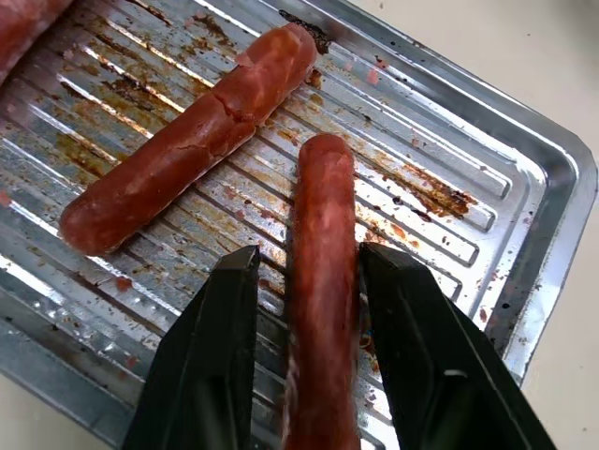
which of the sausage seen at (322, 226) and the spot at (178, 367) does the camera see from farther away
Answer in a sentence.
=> Between the sausage seen at (322, 226) and the spot at (178, 367), the one lying at greater depth is the sausage seen at (322, 226).
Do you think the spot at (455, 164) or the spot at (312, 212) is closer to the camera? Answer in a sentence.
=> Looking at the spot at (455, 164) and the spot at (312, 212), the camera sits closer to the spot at (312, 212).
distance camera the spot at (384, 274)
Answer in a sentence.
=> From the lens, the spot at (384, 274) is about 8.3 centimeters away.
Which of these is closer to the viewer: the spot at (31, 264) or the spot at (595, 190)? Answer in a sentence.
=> Between the spot at (31, 264) and the spot at (595, 190), the one closer to the camera is the spot at (31, 264).
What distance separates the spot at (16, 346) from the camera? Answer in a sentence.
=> The spot at (16, 346) sits 9.6 centimeters from the camera.
